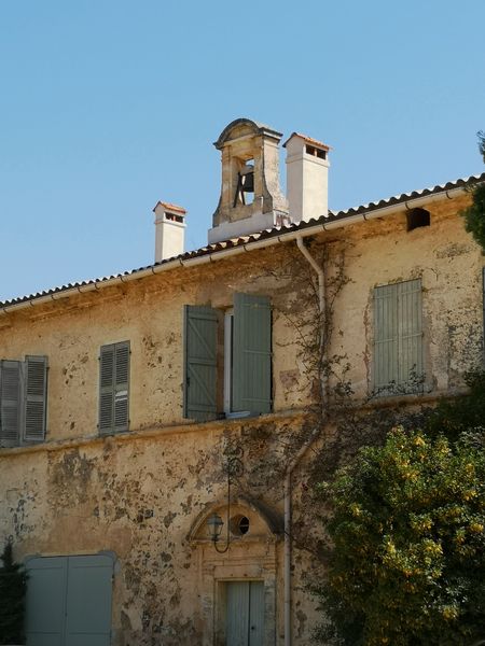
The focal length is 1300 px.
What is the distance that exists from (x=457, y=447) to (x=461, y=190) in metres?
3.07

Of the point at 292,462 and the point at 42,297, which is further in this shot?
the point at 42,297

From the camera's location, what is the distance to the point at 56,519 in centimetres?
1934

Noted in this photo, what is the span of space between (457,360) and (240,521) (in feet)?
12.5

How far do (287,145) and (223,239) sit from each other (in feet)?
6.03

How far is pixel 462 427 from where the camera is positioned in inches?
531

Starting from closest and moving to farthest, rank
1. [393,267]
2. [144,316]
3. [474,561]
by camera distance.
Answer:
[474,561], [393,267], [144,316]

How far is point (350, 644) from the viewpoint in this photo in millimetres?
13664

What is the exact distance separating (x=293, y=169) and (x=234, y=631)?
26.1 ft

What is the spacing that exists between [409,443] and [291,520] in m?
3.22

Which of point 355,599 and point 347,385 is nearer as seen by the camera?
point 355,599

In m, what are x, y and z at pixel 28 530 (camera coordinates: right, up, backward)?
(-3.27, -3.17, -19.83)

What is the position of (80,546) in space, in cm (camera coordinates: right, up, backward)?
(-236, -325, -1884)

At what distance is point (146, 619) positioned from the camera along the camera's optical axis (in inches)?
693

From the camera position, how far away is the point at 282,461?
638 inches

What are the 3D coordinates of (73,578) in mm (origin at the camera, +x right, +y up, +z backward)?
(-2454, -3724, -18875)

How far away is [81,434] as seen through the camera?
1939 centimetres

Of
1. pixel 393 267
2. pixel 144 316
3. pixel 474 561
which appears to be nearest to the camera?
pixel 474 561

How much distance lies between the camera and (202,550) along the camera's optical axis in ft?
55.7

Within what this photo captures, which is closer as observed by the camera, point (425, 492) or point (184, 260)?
point (425, 492)

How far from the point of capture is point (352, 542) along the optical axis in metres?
12.9

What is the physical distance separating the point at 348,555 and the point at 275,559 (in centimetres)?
318

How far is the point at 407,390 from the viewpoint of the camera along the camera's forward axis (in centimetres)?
1506
